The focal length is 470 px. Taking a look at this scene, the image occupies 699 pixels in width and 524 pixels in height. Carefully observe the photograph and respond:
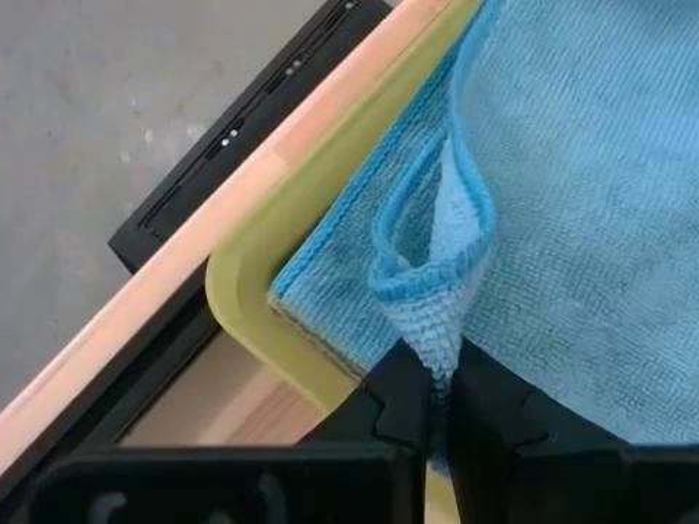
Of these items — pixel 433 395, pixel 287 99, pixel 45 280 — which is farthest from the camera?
pixel 45 280

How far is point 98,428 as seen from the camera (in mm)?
179

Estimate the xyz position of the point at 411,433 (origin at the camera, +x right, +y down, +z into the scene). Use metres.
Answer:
(0.008, 0.022, 0.060)

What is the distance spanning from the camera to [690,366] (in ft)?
0.424

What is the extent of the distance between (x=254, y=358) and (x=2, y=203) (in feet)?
3.720

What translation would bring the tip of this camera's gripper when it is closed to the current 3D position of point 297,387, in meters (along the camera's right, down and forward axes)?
(-0.034, 0.015, 0.026)

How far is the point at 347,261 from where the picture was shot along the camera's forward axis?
0.133m

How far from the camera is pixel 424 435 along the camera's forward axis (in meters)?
0.066

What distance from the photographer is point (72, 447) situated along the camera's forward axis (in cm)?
17.8

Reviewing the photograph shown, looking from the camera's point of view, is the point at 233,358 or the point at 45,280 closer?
the point at 233,358

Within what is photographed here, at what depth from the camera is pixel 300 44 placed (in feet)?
1.972

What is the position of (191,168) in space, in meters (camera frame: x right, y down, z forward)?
(-0.186, -0.112, 0.577)

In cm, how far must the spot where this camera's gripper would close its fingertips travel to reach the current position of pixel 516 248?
4.5

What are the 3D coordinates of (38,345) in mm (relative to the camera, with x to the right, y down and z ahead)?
(-634, 172, 1011)

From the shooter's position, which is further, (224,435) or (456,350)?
(224,435)

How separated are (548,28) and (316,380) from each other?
13.1cm

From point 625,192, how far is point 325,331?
98 millimetres

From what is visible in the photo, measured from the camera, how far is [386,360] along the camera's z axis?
8.6 cm

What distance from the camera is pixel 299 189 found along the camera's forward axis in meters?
0.147

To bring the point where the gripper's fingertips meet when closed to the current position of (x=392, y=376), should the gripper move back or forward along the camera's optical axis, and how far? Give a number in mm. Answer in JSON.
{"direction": "back", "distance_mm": 30}

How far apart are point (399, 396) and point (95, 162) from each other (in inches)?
46.62

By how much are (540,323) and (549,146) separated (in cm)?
5.5

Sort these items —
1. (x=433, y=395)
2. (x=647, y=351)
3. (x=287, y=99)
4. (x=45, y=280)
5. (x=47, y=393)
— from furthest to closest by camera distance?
1. (x=45, y=280)
2. (x=287, y=99)
3. (x=47, y=393)
4. (x=647, y=351)
5. (x=433, y=395)

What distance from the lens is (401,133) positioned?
0.138 metres

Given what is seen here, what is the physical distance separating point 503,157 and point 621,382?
0.244 ft

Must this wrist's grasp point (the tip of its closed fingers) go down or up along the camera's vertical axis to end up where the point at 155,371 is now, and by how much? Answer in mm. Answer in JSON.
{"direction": "down", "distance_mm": 21}

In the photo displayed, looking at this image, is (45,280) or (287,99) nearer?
(287,99)
